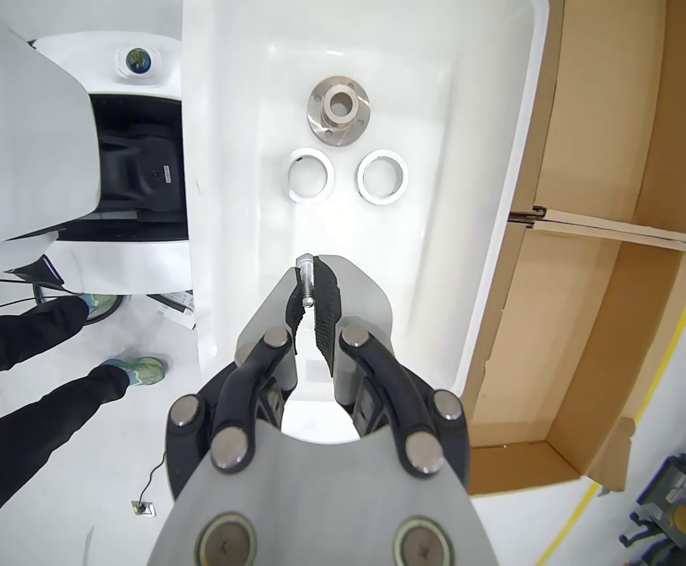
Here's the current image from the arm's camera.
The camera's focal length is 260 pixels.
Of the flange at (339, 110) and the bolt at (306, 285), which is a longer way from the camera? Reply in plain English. The flange, I'd say.
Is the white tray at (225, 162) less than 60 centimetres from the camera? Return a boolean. True
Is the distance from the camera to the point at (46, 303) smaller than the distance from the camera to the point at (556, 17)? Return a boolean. False
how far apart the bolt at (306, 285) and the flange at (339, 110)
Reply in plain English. Somewhere around 17 centimetres.
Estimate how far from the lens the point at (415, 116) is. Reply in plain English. The depth is 23 centimetres.
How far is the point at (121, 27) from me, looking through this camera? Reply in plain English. About 67 centimetres from the camera.
